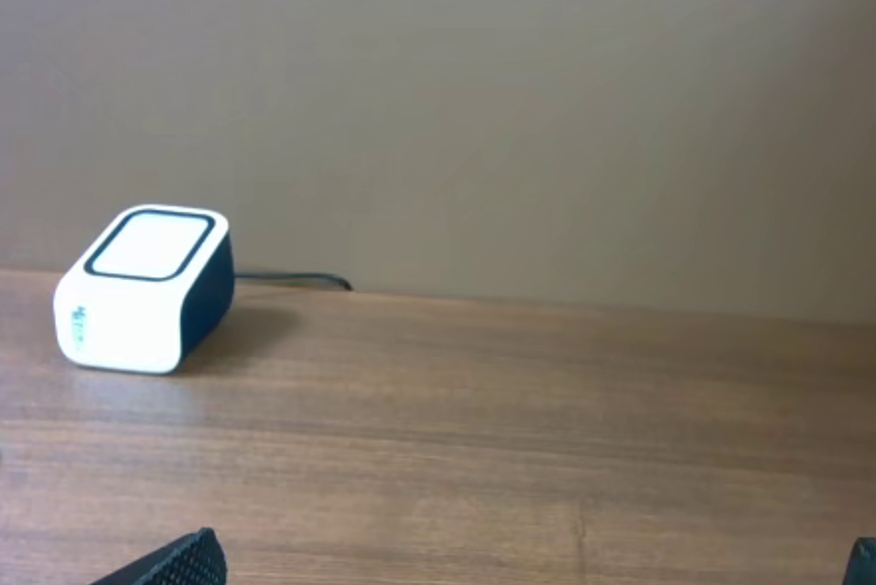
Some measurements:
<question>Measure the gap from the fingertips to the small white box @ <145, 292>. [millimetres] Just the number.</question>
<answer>444</answer>
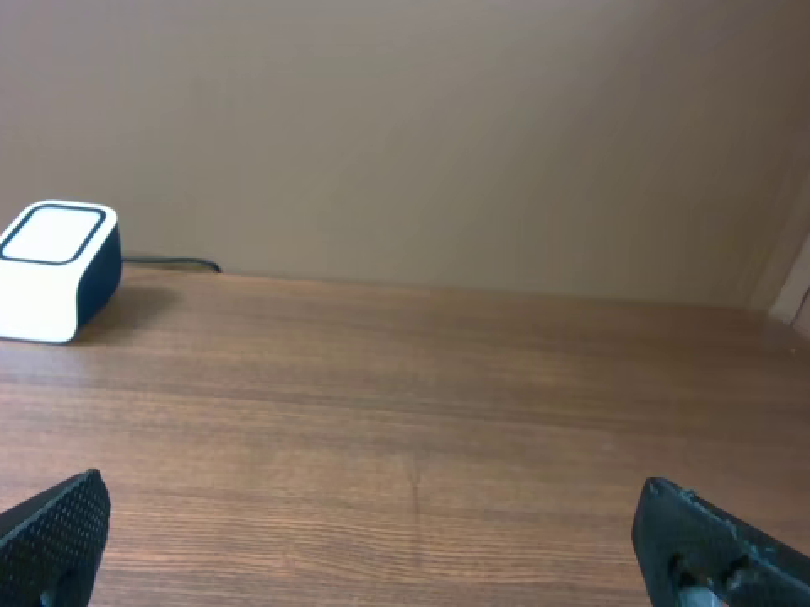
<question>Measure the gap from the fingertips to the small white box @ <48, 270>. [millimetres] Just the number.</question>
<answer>447</answer>
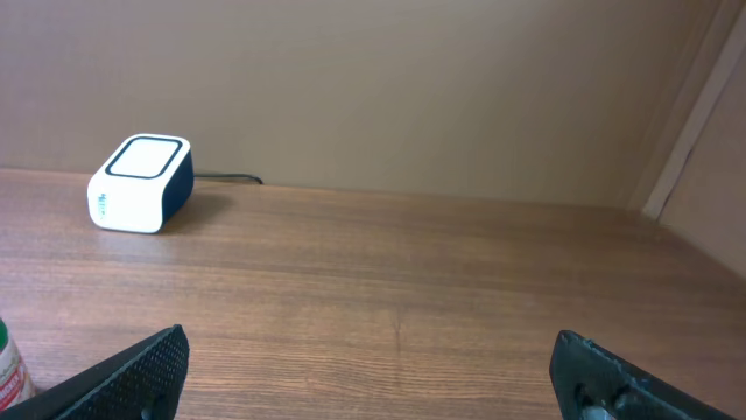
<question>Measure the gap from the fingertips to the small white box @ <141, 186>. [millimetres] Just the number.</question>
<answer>444</answer>
